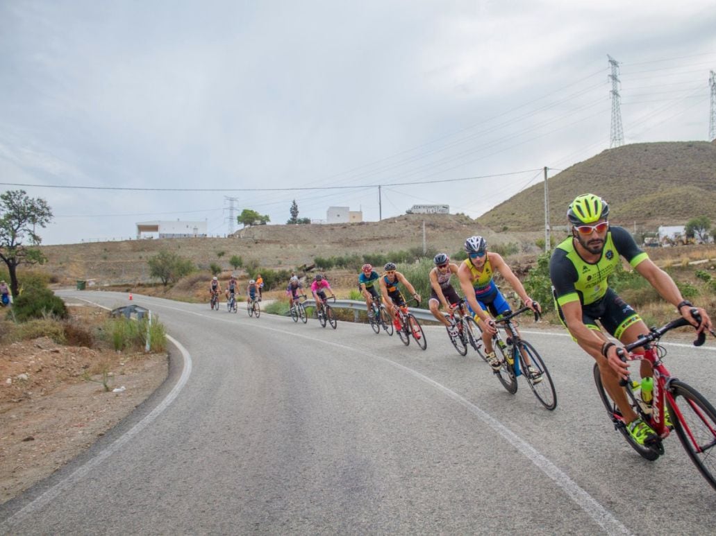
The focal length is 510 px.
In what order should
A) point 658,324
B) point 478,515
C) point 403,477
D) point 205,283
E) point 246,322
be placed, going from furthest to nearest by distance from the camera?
point 205,283 → point 246,322 → point 658,324 → point 403,477 → point 478,515

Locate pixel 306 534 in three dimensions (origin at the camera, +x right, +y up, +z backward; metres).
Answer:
(-0.34, -1.79, -3.38)

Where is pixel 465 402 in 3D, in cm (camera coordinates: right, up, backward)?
(136, -171, -642)

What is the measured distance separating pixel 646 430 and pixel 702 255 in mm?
45126

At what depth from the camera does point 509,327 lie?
646 centimetres

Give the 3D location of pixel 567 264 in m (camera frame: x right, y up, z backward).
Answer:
(1.74, 0.03, -4.22)

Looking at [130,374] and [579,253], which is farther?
[130,374]

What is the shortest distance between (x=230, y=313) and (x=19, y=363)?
1735cm

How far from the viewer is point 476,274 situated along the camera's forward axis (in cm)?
715

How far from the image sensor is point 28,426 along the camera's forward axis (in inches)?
295

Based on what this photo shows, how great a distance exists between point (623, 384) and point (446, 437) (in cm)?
199

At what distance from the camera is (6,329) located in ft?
60.2

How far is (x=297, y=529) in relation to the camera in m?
3.46

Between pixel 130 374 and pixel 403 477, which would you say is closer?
pixel 403 477

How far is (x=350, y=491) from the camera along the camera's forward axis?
4.00 metres

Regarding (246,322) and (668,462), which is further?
(246,322)

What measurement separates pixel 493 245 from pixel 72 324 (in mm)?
64615

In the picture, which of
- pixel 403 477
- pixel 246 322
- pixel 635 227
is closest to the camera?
pixel 403 477

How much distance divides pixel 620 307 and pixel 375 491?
264 centimetres

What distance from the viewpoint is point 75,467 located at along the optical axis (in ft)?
17.3

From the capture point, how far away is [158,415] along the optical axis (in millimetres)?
7081

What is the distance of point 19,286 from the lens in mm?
47267

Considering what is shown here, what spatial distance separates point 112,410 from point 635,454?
7.32 m
